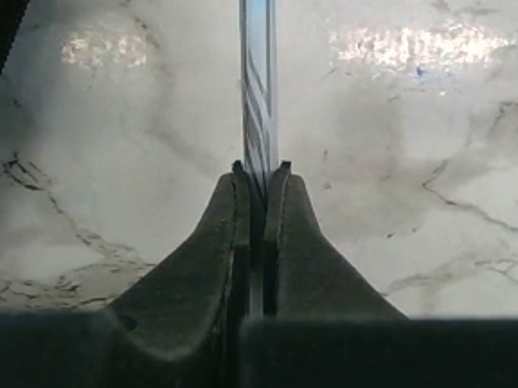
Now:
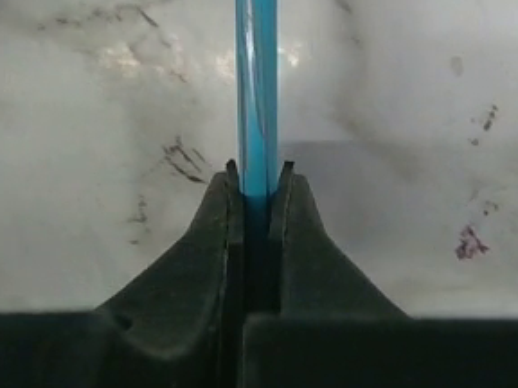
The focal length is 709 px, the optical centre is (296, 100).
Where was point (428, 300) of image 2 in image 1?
hidden
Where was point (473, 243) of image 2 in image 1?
hidden
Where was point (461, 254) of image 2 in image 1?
hidden
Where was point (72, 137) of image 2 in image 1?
out of view
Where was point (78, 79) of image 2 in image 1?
out of view
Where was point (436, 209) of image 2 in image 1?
hidden
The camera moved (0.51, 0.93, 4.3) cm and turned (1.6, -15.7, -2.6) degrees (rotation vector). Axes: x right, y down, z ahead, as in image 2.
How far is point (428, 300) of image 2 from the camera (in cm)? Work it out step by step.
In image 1: hidden, so can't triangulate
Depth by eye ≈ 16.9 cm
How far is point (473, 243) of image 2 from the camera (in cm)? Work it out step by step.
In image 1: hidden, so can't triangulate
Depth by eye ≈ 16.2 cm
